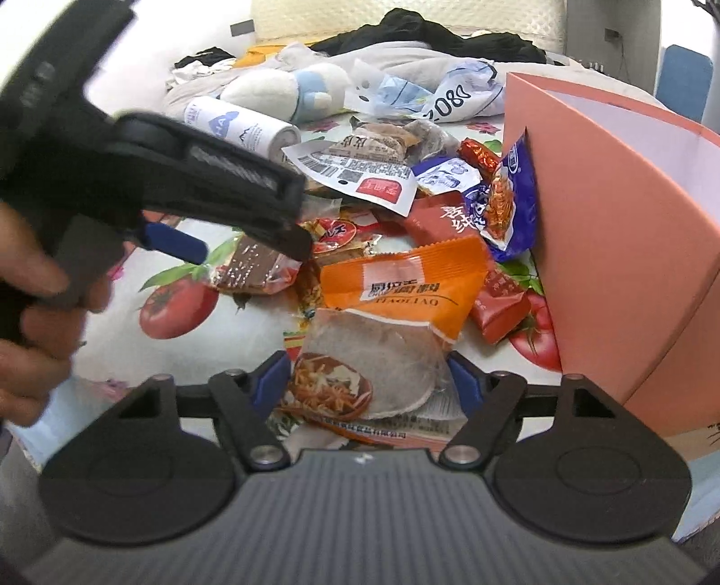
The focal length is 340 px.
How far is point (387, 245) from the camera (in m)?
0.257
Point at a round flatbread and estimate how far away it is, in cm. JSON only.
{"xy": [373, 364], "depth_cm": 12.4}
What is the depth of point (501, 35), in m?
0.765
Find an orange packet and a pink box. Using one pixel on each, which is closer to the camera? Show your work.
Orange packet: pixel (405, 288), depth ≈ 14.9 cm
Pink box: pixel (630, 225), depth ≈ 9.6 cm
Compare the depths: 9.6 < 14.9
Closer to the camera: pink box
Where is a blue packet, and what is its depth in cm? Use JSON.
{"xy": [509, 202], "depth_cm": 24.5}
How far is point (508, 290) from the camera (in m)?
0.177
